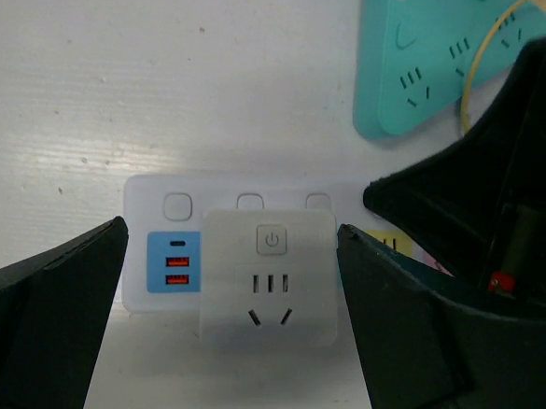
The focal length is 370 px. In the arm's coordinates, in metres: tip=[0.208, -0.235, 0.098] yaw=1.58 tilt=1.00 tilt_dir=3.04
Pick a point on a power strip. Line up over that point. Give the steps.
Power strip: at (165, 207)
Where the gripper would land: (230, 230)
Offset right in the picture ≈ -0.030 m
Offset up in the picture ≈ 0.012 m
Picture right, in the arm's axes = (cos(yaw), sin(yaw)) = (cos(1.58), sin(1.58)) = (-0.009, 1.000)
Picture up, in the arm's axes = (-sin(yaw), cos(yaw)) = (-1.000, -0.009)
Move = offset right · picture right + offset up · picture up = -0.030 · (-0.009, 1.000) + 0.012 · (-1.000, -0.009) = (-0.012, -0.030) m
New position = tip + move = (0.208, -0.235) + (-0.012, -0.030) = (0.196, -0.265) m
Length of the move = √((-0.012)² + (-0.030)²) = 0.032 m
Lined up to begin with (within 0.02 m)? 0.032 ≥ 0.02, so no
